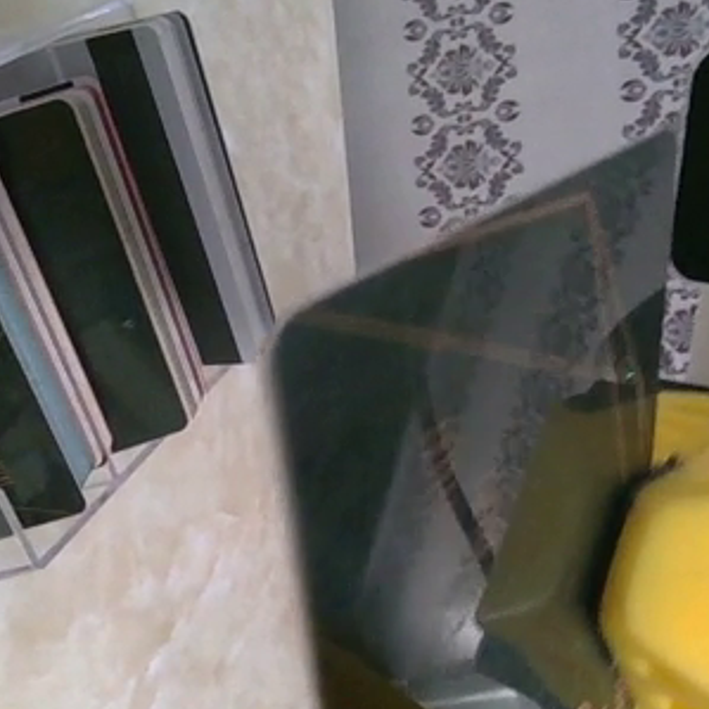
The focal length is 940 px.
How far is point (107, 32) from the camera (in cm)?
21.0
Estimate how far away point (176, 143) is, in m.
0.22
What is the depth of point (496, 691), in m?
0.09
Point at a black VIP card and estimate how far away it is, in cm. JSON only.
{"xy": [39, 150], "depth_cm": 19.6}
